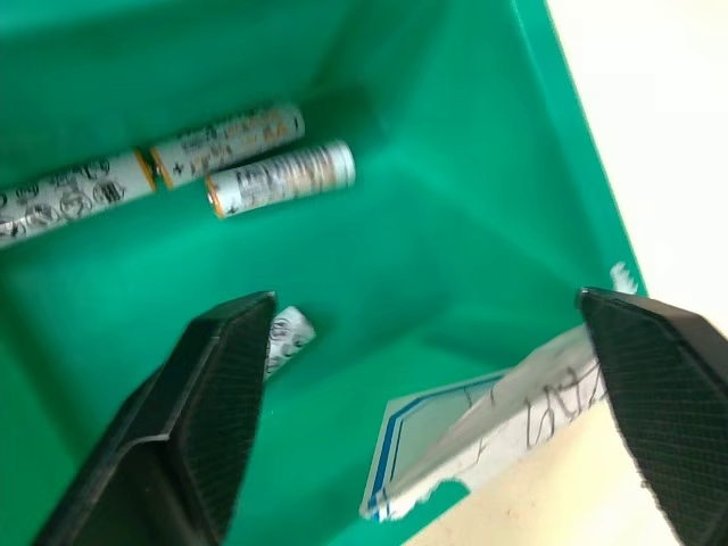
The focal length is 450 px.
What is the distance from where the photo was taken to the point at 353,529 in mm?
96

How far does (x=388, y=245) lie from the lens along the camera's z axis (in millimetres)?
191

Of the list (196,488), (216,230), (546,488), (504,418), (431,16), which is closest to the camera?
(196,488)

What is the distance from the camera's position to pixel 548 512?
20.5cm

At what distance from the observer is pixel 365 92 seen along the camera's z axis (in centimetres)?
18.0

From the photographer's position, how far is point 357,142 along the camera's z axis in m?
0.185

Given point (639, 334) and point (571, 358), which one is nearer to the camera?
point (639, 334)

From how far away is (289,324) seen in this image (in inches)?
6.51

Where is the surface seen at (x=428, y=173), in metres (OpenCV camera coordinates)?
(0.028, -0.041, 0.185)

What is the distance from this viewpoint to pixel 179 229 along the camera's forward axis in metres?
0.161

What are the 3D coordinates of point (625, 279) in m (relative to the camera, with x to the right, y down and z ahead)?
(0.072, 0.002, 0.120)

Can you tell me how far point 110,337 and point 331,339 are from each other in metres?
0.080

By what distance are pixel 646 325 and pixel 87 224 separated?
0.162 meters

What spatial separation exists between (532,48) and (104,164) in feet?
0.440

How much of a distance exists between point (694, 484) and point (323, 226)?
0.141 metres

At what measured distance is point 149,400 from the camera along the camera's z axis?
6.1 cm

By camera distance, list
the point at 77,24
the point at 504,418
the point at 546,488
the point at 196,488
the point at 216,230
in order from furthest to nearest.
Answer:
the point at 546,488 > the point at 216,230 > the point at 504,418 > the point at 77,24 > the point at 196,488

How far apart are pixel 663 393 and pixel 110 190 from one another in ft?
0.519

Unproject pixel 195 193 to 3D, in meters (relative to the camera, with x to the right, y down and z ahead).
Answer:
(-0.060, -0.029, 0.163)

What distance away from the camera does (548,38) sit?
115mm

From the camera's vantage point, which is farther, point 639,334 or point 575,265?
point 575,265

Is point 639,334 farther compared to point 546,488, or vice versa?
point 546,488

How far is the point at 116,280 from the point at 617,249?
15.8 centimetres
